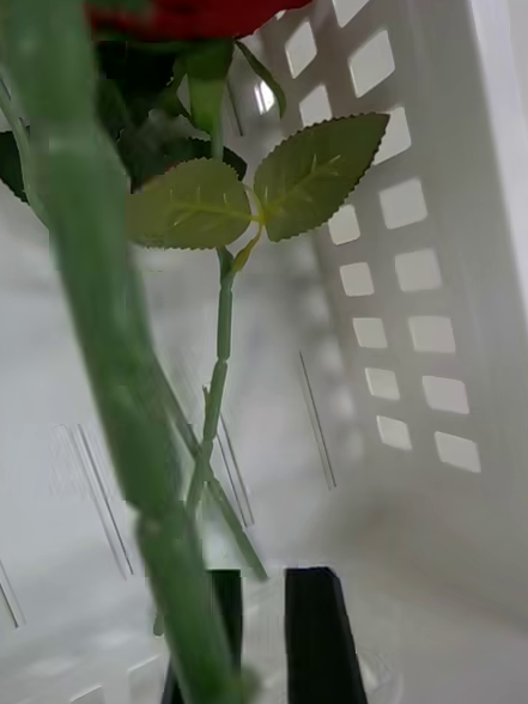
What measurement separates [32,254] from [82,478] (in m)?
0.096

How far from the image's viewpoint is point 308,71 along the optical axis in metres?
0.196

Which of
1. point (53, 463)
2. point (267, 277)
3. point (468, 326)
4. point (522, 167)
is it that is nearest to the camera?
point (522, 167)

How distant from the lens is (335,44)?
17.7 centimetres

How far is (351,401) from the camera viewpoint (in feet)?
0.787

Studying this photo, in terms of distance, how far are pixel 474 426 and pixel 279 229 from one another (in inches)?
4.12

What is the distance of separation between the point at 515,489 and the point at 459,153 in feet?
0.384

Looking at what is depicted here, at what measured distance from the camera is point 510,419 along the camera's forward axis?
16.2 cm

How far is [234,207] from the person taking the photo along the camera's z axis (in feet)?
0.529

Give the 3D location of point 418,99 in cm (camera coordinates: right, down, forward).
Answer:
(5.1, -8.3, 15.4)

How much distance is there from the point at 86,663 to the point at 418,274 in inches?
8.55

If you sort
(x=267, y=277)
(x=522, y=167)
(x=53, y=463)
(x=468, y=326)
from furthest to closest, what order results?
(x=267, y=277), (x=53, y=463), (x=468, y=326), (x=522, y=167)

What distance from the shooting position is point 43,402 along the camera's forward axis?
0.193 m

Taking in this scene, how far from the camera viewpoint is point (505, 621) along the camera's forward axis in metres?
0.181

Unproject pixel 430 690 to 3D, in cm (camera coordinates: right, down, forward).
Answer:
(5.8, 11.9, 16.5)

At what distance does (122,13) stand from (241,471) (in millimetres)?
183

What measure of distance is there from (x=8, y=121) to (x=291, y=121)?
0.118 m

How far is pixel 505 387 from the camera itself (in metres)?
0.160

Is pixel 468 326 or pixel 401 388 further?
pixel 401 388

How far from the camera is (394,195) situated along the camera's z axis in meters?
0.178

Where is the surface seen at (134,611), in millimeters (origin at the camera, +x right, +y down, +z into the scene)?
(-59, 118, 212)

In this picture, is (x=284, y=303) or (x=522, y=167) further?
(x=284, y=303)

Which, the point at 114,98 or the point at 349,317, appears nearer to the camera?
the point at 114,98
